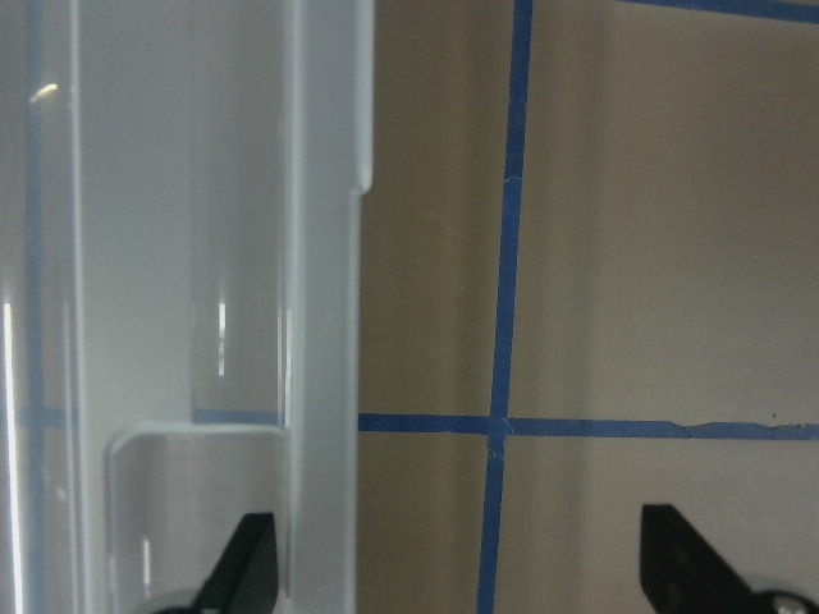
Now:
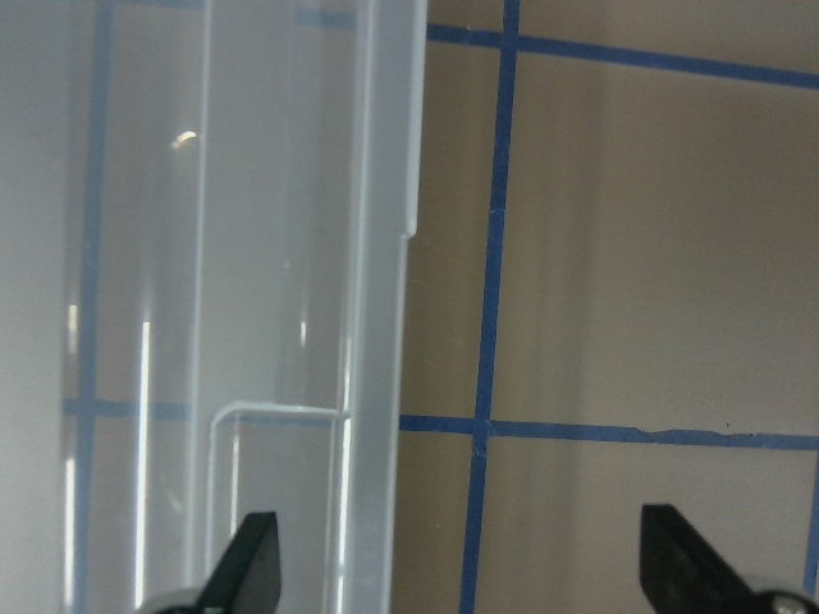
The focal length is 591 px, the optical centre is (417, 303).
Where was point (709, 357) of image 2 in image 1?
[754, 341]
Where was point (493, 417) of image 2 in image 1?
[511, 415]
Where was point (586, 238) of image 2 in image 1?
[615, 208]
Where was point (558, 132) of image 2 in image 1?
[582, 85]
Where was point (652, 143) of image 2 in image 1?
[689, 97]
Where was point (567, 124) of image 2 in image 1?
[592, 76]
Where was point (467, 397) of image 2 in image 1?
[482, 392]
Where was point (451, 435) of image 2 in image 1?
[464, 436]
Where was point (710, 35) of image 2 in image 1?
out of view
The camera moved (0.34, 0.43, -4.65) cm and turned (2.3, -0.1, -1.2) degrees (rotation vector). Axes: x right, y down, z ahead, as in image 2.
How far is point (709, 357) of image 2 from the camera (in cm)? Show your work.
Match in image 1: (754, 341)
Lens distortion: small
Without the rotation = (754, 341) rotated by (-2.3, 0.1, 1.2) degrees = (755, 372)
Disparity in x = 755 - 709 = 46 px
Pixels from centre = 755 - 417 = 338 px
Depth = (focal length · move right - pixels from centre · move ahead) / disparity = (591 · 0.34 - 338 · (-4.65)) / 46 = (200.94 - (-1571.7)) / 46 = 1772.64 / 46 = 38.5 cm
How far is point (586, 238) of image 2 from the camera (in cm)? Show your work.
Match in image 1: (615, 208)
Lens distortion: small
Without the rotation = (615, 208) rotated by (-2.3, 0.1, 1.2) degrees = (617, 236)
Disparity in x = 617 - 586 = 31 px
Pixels from centre = 617 - 417 = 200 px
Depth = (focal length · move right - pixels from centre · move ahead) / disparity = (591 · 0.34 - 200 · (-4.65)) / 31 = (200.94 - (-930)) / 31 = 1130.94 / 31 = 36.5 cm
